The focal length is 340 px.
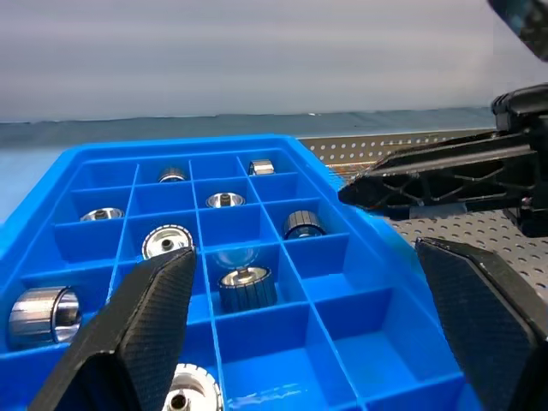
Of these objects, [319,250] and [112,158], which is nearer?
[319,250]

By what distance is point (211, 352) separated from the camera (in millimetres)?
172

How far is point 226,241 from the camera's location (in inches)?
10.90

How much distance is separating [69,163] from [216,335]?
21.0cm

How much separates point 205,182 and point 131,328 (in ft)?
0.817

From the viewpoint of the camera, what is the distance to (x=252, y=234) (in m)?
0.283

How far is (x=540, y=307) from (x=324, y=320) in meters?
0.135

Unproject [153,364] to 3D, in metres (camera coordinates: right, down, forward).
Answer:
(-0.026, 0.033, 0.069)

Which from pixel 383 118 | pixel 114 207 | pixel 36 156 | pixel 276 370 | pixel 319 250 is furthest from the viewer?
pixel 383 118

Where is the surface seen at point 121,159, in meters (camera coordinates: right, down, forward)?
(-0.150, -0.047, 0.324)

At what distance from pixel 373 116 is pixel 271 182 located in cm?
43.9

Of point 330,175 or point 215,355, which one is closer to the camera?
point 215,355

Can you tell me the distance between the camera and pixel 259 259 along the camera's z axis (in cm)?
22.7

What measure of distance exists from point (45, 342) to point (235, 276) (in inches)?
4.09

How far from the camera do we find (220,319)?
0.167 metres

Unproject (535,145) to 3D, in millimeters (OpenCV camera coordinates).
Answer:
(107, -26, 135)

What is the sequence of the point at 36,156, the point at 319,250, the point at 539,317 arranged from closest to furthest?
the point at 539,317 < the point at 319,250 < the point at 36,156

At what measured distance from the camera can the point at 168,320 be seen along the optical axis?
7.8 centimetres

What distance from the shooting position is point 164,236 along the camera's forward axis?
0.760 feet

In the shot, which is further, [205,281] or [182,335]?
[205,281]

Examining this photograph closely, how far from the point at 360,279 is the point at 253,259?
0.241 feet

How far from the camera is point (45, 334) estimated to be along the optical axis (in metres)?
0.164

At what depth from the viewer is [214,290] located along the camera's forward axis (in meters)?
0.224
